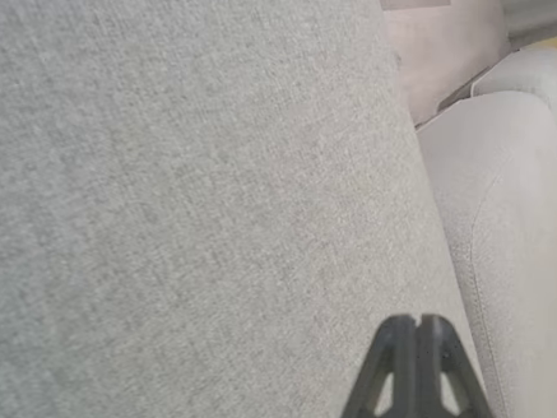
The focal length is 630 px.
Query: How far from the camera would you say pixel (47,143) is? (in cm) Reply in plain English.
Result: Looking through the camera, pixel (47,143) is about 15.3 centimeters away.
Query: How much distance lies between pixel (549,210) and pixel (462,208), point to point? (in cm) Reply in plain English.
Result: The 3D distance between pixel (549,210) and pixel (462,208) comes to 43.7 centimeters.
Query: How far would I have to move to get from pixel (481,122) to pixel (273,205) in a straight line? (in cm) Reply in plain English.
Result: The direct distance between pixel (481,122) and pixel (273,205) works out to 95.9 centimeters.
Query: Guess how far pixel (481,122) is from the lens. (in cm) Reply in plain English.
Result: Pixel (481,122) appears at a camera distance of 109.4 centimeters.
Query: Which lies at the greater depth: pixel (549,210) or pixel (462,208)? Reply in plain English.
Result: Of pixel (549,210) and pixel (462,208), the more distant from the viewpoint is pixel (549,210).
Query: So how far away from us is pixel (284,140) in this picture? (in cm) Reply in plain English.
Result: Pixel (284,140) lies at roughly 23.8 centimeters from the camera.
